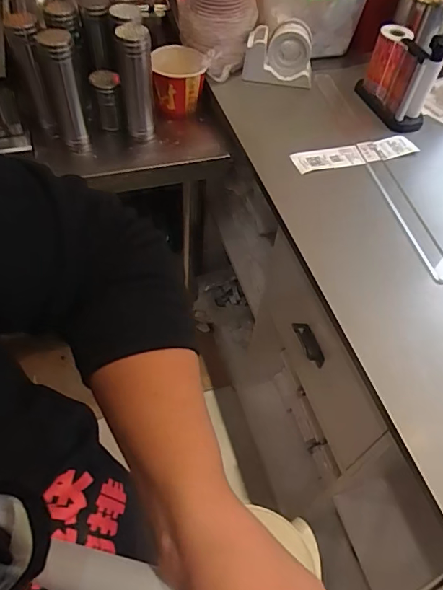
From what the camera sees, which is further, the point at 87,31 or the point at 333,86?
the point at 333,86

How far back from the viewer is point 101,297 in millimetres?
294

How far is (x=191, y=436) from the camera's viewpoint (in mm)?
255

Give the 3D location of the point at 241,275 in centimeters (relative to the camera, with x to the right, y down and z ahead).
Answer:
(5.3, -5.3, 120.5)

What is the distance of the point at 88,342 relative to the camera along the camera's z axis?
286 mm

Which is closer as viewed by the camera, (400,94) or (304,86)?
(400,94)

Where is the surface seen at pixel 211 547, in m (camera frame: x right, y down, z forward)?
(-0.005, 0.122, 0.220)

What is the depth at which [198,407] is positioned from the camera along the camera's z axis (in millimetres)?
268

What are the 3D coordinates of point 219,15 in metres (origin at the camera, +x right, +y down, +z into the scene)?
(-0.004, -0.571, 0.929)

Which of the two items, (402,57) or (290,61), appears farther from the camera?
(290,61)

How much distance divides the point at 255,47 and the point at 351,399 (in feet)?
2.488

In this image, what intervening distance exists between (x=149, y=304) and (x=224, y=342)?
1171mm

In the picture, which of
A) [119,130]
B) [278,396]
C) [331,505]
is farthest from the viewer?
[278,396]

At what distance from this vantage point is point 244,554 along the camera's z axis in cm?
21.9

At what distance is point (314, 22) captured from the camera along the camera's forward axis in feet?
3.378

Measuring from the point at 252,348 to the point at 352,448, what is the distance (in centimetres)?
66.6

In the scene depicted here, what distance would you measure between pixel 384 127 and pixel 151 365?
0.841 meters

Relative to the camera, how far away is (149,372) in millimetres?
275

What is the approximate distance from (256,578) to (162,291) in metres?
0.171

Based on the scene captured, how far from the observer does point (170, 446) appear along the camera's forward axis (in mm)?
252

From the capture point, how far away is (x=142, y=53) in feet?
2.744

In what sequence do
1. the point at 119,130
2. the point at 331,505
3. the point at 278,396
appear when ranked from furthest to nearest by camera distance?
the point at 278,396 → the point at 119,130 → the point at 331,505

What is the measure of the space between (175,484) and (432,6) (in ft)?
3.573
